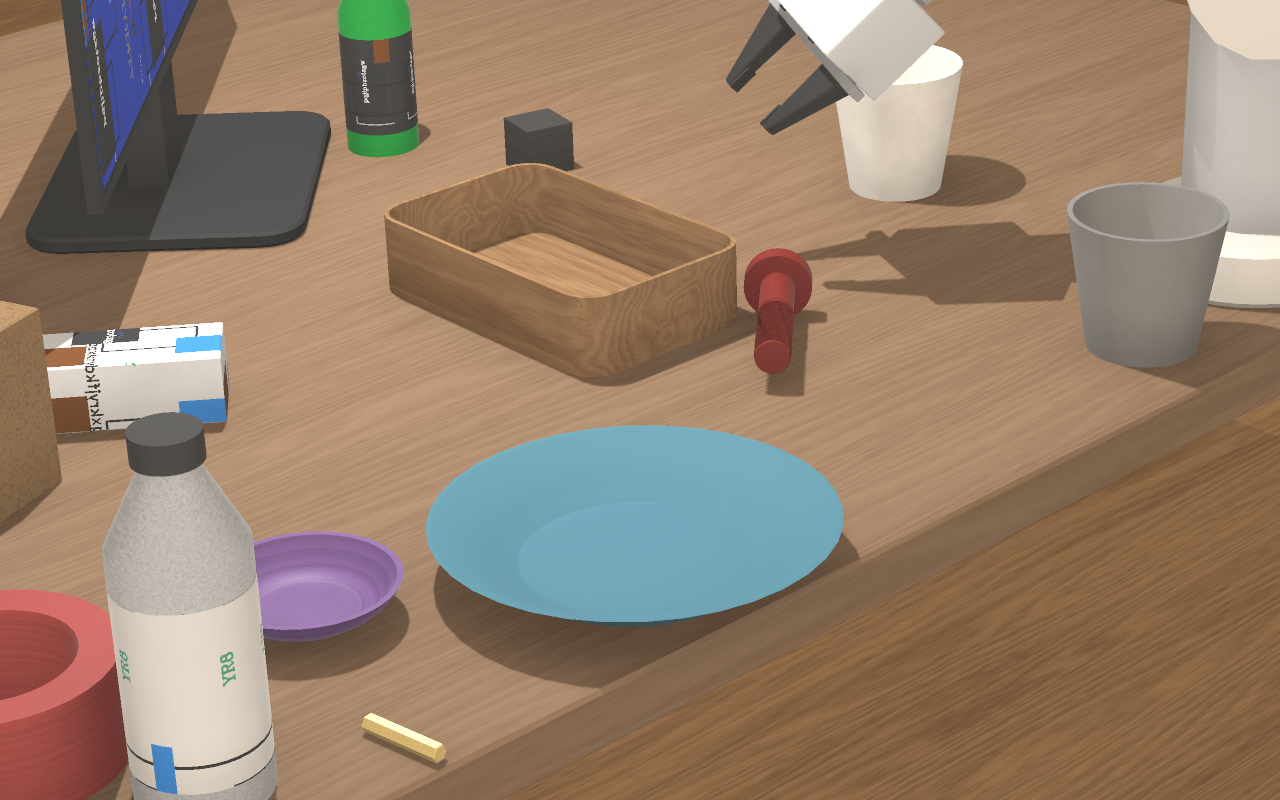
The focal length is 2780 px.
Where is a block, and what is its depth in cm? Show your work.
Position in the image: (539, 139)
Endpoints: (505, 139), (572, 139)
Size in pixels = 572 - 505 = 67 px
Actual size ~ 4.3 cm
Depth = focal length * actual size / size in pixels = 2780 * 4.3 / 67 = 178.4 cm
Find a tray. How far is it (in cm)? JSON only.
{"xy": [568, 256], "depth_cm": 163.6}
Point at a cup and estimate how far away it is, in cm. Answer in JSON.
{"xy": [902, 131], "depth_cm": 167.9}
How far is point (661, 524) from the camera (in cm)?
132.8
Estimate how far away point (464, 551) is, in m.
1.284
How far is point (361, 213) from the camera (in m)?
1.716
